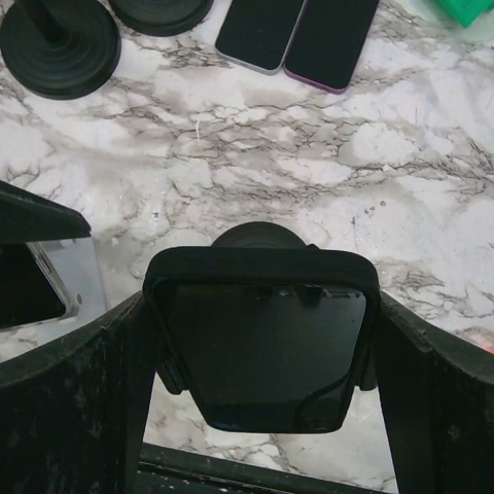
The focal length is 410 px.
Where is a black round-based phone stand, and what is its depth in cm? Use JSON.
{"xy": [154, 18], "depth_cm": 39.4}
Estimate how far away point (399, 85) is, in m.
0.419
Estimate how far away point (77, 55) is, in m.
0.383
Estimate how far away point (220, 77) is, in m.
0.408
